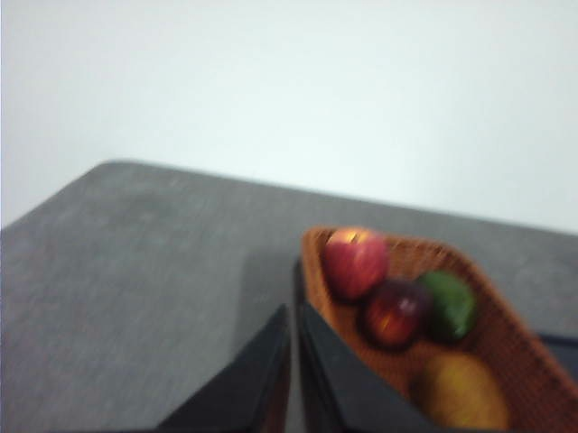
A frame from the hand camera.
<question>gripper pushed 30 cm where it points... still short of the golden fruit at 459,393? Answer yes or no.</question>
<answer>No</answer>
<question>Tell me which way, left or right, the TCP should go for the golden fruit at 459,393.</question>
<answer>right</answer>
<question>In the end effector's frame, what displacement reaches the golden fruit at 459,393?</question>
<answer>Right: 10.9 cm, then down: 13.8 cm, then forward: 11.3 cm</answer>
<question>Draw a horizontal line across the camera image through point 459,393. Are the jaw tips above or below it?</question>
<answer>Above</answer>
